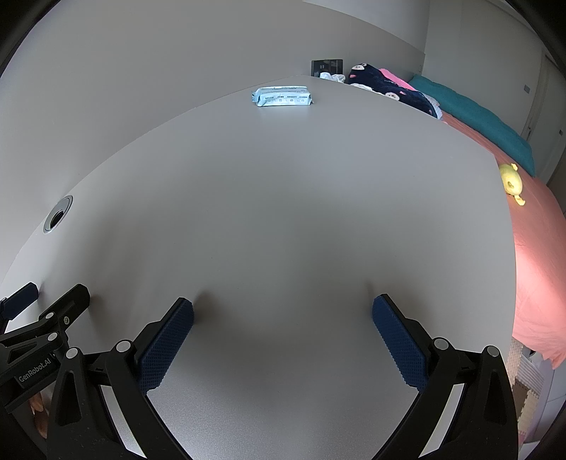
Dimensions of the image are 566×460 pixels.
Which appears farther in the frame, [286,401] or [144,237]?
[144,237]

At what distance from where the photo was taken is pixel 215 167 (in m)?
0.189

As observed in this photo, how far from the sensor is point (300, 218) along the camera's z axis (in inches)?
5.91

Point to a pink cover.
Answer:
(531, 254)

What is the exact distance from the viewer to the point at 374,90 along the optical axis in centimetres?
48.4

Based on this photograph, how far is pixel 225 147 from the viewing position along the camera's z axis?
0.212 meters

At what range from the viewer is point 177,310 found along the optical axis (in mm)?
92

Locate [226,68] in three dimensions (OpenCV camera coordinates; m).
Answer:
(-0.101, -0.312, 0.300)

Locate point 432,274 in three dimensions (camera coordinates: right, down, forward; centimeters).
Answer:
(10.3, 2.5, 12.1)

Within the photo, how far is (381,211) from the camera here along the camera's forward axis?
15.4cm

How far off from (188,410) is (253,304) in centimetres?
7.1

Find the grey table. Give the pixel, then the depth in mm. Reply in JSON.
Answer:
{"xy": [283, 212], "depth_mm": 153}

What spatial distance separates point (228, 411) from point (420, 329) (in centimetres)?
9.5

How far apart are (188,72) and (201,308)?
36.0cm

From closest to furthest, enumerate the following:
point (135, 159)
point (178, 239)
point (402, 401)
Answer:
point (402, 401)
point (178, 239)
point (135, 159)

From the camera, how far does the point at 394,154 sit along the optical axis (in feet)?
0.672

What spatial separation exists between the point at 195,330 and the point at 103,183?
0.222 metres

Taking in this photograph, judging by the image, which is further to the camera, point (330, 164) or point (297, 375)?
point (330, 164)

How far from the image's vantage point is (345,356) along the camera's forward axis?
96 millimetres

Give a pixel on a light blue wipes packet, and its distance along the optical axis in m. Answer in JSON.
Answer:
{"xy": [282, 96], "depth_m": 0.272}
